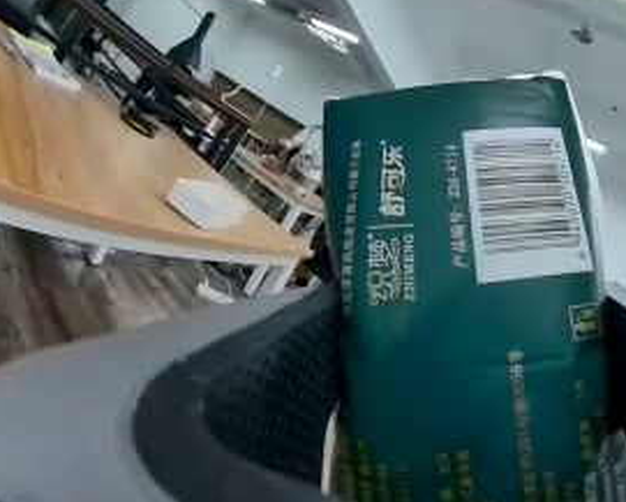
In the actual world, point x=174, y=98 is how far from point x=313, y=209? (Unit: m) Leave out the unit.

1.83

Tell me: point x=243, y=253 or point x=516, y=68, which is nearer the camera?

point x=243, y=253

What distance is there between point x=597, y=47 and point x=248, y=24? (Unit: m) Leave out the unit.

6.15

What's the range from the camera to point x=248, y=24? (Unit: m) Leave out the unit.

6.09

What's the camera depth reading for point x=597, y=47? (Unit: m) Leave out the unit.

2.20

Find out if point x=174, y=98 is farther than 7 meters from the camera

No.

